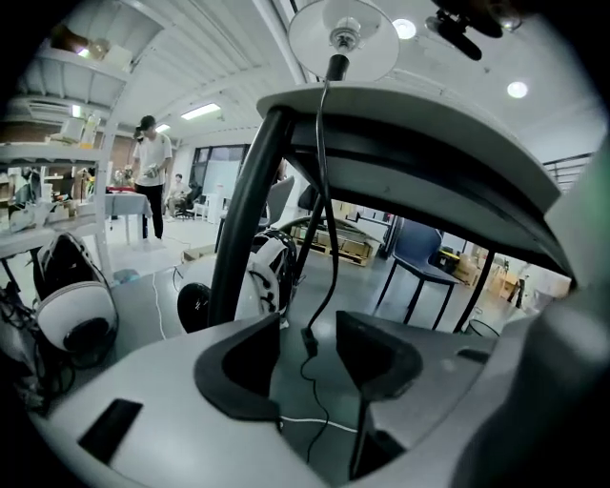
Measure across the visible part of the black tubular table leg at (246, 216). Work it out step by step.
True span ≈ 4.0 cm
Opposite edges: (229, 211), (259, 220)
Apparent span = sqrt((259 - 229)^2 + (220 - 211)^2) = 31 px
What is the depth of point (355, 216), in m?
2.878
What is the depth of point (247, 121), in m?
2.826
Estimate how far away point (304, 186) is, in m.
3.015
